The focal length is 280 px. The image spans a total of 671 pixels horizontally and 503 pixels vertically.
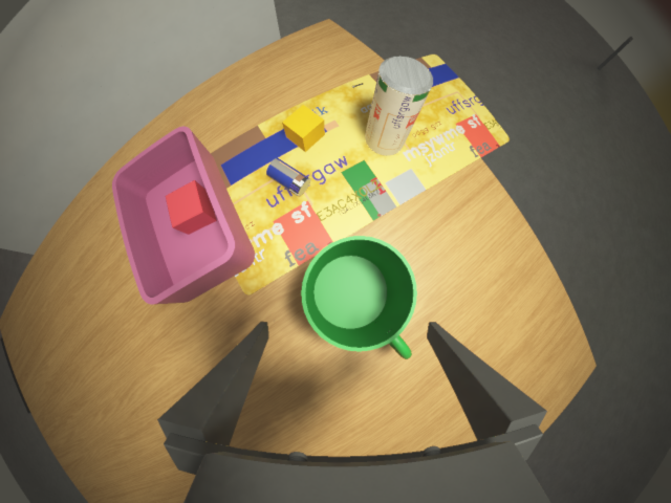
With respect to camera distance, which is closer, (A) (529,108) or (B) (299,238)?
(B) (299,238)

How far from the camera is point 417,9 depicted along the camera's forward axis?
1.314 meters

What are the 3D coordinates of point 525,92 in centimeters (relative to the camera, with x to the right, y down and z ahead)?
(118.8, -99.2, 123.1)

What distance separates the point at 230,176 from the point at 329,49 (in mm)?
271

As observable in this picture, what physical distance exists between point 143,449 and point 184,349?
214 millimetres

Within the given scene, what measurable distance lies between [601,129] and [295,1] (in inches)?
94.61

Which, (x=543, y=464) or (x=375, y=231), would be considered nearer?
(x=375, y=231)

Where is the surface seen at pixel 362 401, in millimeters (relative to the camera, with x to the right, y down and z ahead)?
(33, 184, 301)

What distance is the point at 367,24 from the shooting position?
1.270 meters

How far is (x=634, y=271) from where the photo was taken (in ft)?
3.566

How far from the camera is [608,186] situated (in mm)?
1164

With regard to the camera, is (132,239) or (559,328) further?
(559,328)

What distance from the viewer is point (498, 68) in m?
1.251

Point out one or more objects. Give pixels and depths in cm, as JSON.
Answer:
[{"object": "bin", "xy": [154, 234], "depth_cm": 31.8}, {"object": "cube", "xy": [190, 208], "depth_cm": 28.2}, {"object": "battery", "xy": [288, 177], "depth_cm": 31.0}, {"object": "can", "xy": [396, 103], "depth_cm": 23.1}, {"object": "mug", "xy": [360, 294], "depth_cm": 31.5}]

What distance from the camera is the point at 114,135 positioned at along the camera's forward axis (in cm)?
52.3

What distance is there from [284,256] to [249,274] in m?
0.049

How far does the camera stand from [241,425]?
293 millimetres

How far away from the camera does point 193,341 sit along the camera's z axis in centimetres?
30.8
